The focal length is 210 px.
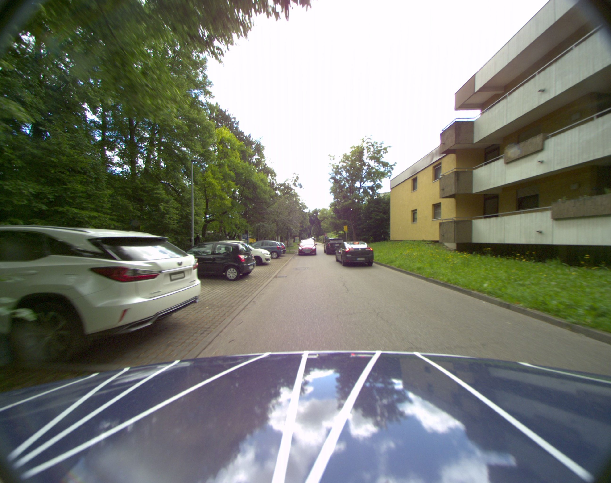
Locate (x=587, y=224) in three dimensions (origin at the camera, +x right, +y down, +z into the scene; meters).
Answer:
(9.08, -0.63, 6.94)

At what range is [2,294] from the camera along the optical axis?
7.58 ft

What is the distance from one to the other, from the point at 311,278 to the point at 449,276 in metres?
5.11

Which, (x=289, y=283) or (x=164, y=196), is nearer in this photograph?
(x=289, y=283)

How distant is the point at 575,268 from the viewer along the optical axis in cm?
829

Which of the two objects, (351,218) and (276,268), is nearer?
(276,268)

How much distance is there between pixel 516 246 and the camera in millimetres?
9336

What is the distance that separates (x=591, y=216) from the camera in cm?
676

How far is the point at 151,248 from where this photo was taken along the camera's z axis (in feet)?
11.4

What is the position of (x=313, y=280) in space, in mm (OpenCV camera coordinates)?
(284, 1500, 8886)

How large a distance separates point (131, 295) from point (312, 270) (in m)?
9.57

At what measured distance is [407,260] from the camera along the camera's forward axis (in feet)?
35.9

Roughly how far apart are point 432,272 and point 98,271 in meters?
8.89

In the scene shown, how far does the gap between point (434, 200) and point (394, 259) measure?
7006 millimetres

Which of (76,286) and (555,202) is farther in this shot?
(555,202)

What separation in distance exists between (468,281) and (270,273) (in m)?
8.08

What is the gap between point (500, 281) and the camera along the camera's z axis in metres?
6.18

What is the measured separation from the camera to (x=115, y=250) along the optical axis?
2.92 metres

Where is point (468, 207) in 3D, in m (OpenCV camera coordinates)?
(9.77, -2.22, 12.98)

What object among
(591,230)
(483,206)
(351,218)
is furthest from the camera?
(351,218)

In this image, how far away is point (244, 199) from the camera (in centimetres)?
2628

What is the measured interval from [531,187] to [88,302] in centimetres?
1558

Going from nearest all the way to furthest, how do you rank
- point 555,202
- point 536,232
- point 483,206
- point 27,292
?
point 27,292 < point 536,232 < point 555,202 < point 483,206
